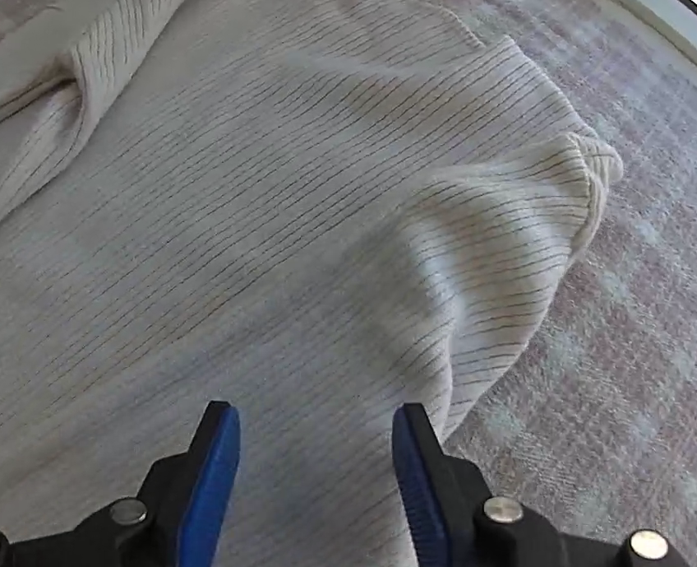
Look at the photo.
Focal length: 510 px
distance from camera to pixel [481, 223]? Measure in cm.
17.5 cm
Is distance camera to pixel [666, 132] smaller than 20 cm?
nope
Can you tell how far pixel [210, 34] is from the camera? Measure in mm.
242 mm
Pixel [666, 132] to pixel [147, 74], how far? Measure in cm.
31.8 cm
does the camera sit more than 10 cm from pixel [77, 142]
yep
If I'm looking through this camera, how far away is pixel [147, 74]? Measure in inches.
8.9 in
